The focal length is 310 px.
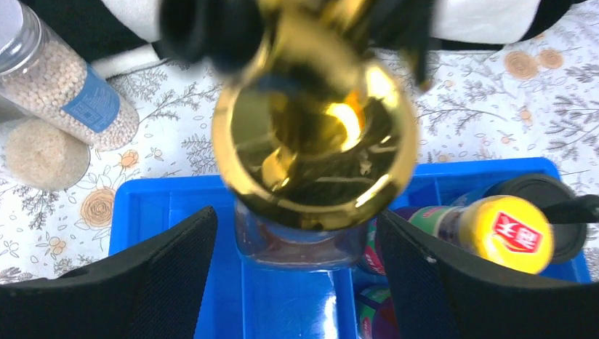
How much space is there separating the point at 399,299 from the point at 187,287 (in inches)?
3.09

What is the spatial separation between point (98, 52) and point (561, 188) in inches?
16.45

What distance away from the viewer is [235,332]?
0.279 meters

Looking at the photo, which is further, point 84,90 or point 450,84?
point 450,84

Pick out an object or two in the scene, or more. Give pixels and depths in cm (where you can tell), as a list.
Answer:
- blue tray (160,208): 27.9 cm
- gold-topped bottle (316,121)

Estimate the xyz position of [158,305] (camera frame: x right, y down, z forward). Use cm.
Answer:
(-4.0, 3.9, 8.8)

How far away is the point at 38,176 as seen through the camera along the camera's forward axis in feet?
0.931

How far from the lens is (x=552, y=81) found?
36.7cm

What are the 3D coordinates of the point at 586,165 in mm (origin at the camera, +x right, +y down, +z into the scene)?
(316, -4, 338)

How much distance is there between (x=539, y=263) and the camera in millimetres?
117

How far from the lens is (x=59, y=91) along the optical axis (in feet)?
0.770

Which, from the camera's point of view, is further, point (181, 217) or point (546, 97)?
point (546, 97)

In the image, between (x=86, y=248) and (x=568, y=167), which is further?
(x=568, y=167)

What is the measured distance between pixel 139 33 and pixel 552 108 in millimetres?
456

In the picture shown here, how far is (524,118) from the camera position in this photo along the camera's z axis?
352 mm

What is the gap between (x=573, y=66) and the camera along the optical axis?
1.224ft

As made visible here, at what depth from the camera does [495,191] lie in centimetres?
21.5

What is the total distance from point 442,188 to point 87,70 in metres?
0.311
